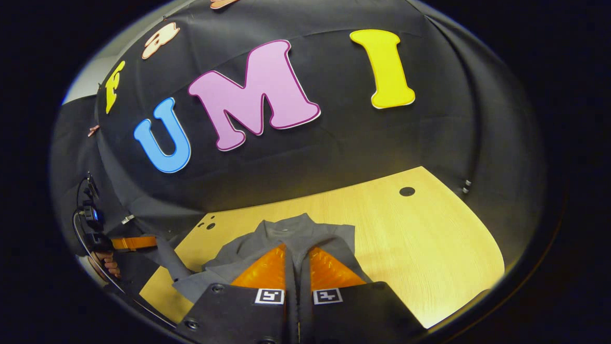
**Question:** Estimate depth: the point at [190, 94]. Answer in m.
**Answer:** Around 0.377 m.

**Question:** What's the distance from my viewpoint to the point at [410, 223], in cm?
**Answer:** Depth: 35.2 cm.

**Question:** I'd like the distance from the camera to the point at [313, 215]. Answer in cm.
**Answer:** The depth is 54.4 cm.

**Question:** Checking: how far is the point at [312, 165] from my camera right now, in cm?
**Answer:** It's 55.7 cm away.

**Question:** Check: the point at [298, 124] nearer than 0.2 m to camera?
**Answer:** no

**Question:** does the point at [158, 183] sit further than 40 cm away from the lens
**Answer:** yes

